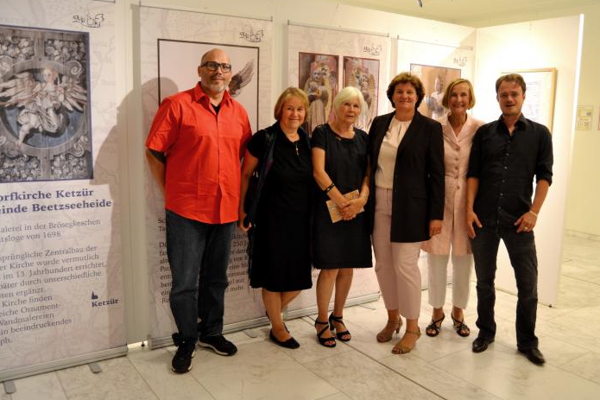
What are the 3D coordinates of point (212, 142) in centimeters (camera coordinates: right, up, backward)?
(-51, 33, -290)

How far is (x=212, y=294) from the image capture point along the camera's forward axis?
323cm

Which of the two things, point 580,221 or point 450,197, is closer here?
point 450,197

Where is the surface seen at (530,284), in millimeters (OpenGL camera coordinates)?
(1459, -536, -3160)

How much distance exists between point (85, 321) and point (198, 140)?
51.6 inches

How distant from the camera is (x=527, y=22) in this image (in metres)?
4.37

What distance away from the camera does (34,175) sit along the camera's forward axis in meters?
2.78

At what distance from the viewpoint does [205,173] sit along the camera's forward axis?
9.53ft

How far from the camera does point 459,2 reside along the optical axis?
23.9 ft

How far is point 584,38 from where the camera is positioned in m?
6.78

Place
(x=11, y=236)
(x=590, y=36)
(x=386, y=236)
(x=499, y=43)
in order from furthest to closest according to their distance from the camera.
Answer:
(x=590, y=36)
(x=499, y=43)
(x=386, y=236)
(x=11, y=236)

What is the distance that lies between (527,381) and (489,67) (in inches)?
113

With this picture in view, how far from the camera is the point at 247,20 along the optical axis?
333 cm

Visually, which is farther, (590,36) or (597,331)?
(590,36)

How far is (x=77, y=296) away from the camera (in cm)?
298

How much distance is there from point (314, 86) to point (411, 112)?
2.74 feet

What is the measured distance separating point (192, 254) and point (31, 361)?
3.61 feet

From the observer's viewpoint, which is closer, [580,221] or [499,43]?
[499,43]

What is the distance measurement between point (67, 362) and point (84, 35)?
1917 millimetres

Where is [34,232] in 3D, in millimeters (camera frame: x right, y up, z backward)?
(-1499, -185, -2821)

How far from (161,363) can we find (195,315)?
35cm

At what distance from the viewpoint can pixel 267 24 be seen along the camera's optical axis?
3415mm

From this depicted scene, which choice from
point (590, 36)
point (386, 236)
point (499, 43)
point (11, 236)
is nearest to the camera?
point (11, 236)
